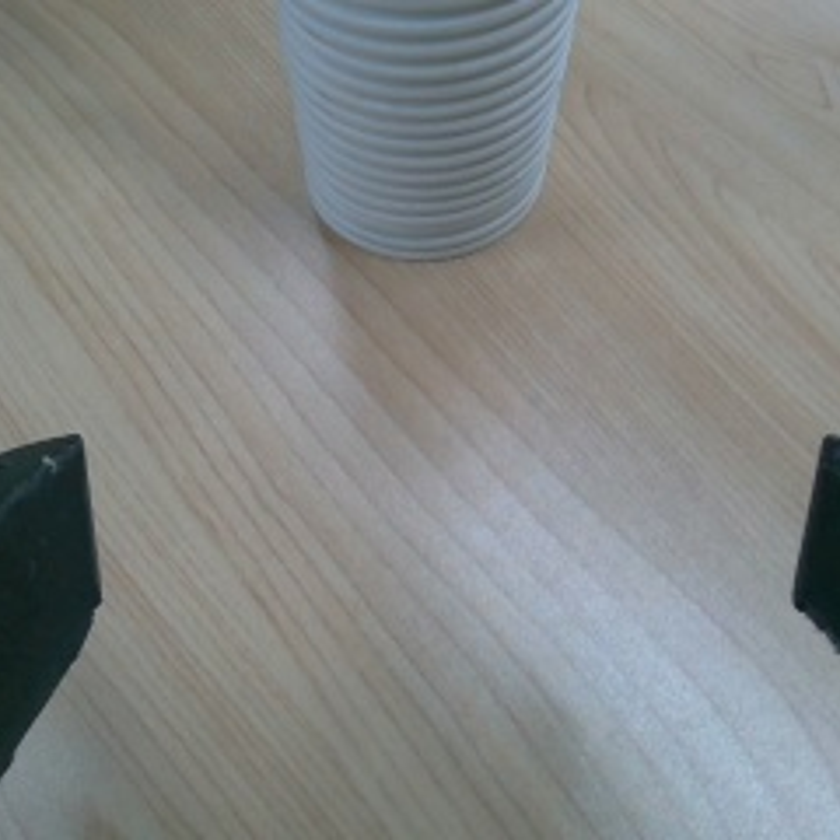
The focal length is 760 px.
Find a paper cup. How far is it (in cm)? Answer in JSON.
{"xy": [425, 78], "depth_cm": 16.3}
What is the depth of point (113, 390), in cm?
20.8
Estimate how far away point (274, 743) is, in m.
0.167
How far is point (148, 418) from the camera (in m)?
0.204
